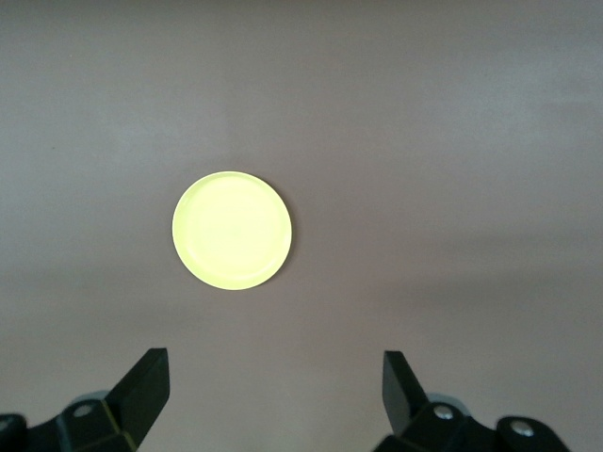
What is the distance between the camera and the yellow plate at <231, 230>? Report lengths in cm. Roughly is fine. Just the number.
57
Determine whether the point at <490, 188> is positioned at a distance of less than 25 cm from the camera. Answer yes or no.
No
Estimate how far from the lens the point at <325, 157> is. Report lengths in cm. Roughly is fine. Just the number.
55
Measure the straight-line distance from the point at <248, 229> to the point at <325, 157>. Report lengths in cm. Roughly is fine. Just the number.
16
Find the distance between the point at <203, 257> and the camera. Report lengths in cm. Roughly is fine. Just the number.
58
Need depth of the point at <525, 111> from the camera. Report lengths in cm. Roughly is fine. Just the number.
53
